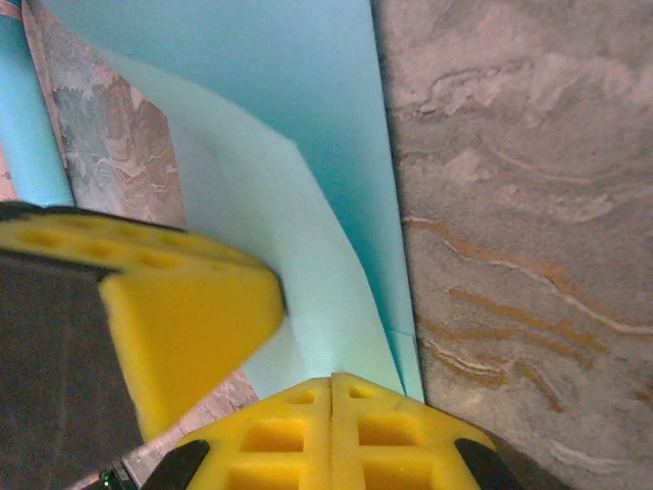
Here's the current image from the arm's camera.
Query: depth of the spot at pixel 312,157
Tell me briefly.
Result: It's 3.3in away.
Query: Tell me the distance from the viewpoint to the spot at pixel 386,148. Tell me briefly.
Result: I'd say 2.7in.
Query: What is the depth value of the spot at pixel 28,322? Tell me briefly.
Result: Estimated at 2.8in.
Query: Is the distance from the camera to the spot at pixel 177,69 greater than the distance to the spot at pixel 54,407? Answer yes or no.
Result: Yes
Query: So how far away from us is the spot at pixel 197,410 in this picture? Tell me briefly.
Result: Around 7.3in.
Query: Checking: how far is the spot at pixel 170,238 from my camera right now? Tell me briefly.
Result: 4.3in or so.
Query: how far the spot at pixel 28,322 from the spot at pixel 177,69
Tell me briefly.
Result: About 3.2in apart.
